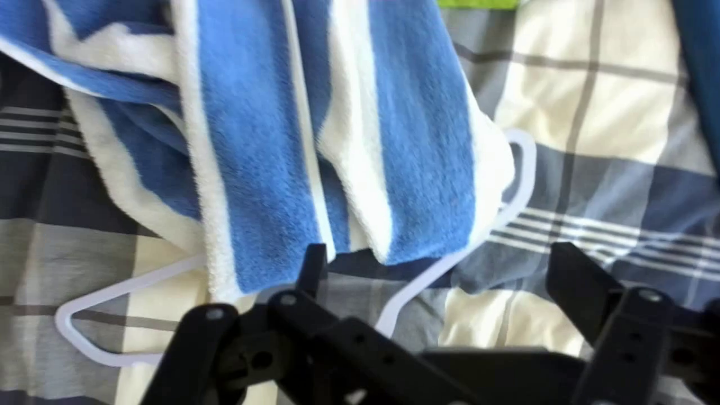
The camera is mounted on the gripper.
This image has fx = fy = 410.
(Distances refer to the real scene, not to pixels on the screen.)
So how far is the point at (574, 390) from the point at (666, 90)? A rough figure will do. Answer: They're about 15 inches apart.
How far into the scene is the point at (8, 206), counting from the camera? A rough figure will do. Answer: Around 14 inches.
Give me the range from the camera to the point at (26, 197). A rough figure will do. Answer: 14 inches from the camera.
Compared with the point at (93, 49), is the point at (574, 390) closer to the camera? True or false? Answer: True.
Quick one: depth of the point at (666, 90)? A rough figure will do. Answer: 14 inches or so.
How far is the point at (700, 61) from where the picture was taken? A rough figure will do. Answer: 14 inches, roughly.
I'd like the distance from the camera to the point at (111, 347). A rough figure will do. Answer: I'd say 14 inches.
